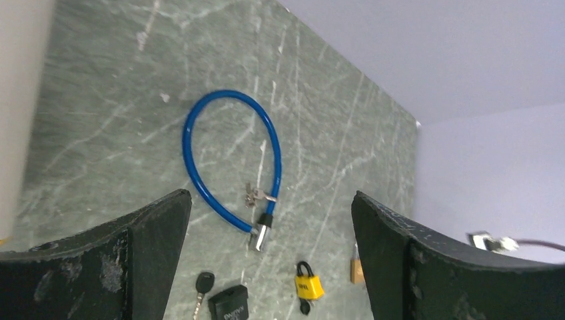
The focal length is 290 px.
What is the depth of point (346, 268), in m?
0.633
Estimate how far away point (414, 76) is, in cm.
73.0
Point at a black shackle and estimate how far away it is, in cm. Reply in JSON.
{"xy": [302, 263], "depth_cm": 53.2}
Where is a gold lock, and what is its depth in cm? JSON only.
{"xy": [308, 285], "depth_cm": 49.4}
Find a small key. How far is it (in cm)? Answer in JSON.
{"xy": [204, 281], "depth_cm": 40.2}
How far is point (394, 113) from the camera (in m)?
0.843
